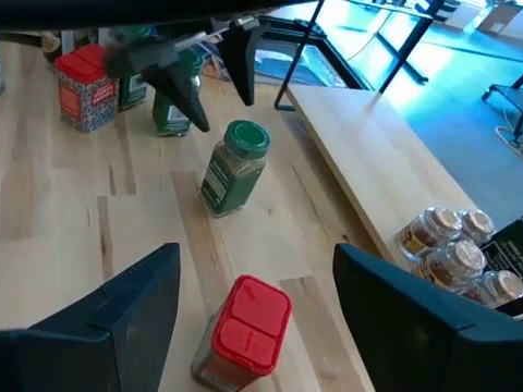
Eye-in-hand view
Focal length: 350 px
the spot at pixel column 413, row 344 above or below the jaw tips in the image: below
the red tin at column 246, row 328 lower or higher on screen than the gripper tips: lower
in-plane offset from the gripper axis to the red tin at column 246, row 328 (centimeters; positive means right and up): [0.3, -11.7]
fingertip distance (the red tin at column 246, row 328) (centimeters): 15.6
